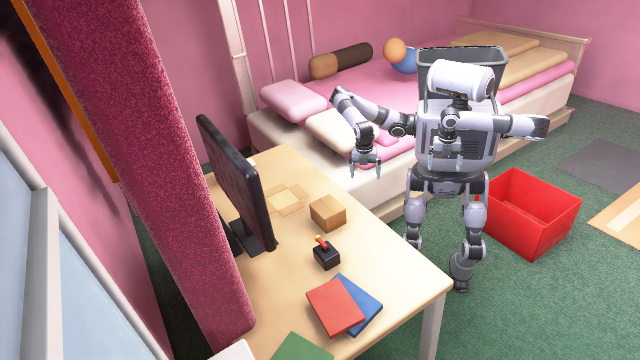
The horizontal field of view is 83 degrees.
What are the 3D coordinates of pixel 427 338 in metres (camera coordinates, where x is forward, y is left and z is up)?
(1.613, -0.481, -0.709)

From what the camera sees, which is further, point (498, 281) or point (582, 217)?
point (582, 217)

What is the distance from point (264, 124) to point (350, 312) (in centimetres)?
211.2

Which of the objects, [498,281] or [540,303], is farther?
[498,281]

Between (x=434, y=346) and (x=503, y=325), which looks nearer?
(x=434, y=346)

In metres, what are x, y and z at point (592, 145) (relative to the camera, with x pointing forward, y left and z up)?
(3.210, -2.425, 0.307)

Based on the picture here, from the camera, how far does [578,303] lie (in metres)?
2.049

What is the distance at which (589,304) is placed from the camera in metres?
2.037

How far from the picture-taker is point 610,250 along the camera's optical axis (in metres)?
2.314

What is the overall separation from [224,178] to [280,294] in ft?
1.756

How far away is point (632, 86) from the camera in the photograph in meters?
3.554

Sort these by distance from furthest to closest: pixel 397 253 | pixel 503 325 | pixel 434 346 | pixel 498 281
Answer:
pixel 498 281 → pixel 503 325 → pixel 434 346 → pixel 397 253

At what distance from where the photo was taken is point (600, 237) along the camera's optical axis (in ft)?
7.891

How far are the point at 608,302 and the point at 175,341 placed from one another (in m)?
2.490

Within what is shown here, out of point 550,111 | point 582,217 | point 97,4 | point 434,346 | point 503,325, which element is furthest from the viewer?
point 550,111

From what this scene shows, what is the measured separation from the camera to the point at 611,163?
2.984 metres

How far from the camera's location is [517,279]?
2214 millimetres

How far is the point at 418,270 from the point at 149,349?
0.979 m

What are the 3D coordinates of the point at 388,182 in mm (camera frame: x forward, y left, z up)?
(2486, -472, -17)

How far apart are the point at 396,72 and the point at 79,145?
2.616 meters

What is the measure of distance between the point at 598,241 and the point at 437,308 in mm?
1645

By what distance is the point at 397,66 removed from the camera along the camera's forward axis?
9.925 ft

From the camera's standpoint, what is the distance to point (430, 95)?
64.62 inches
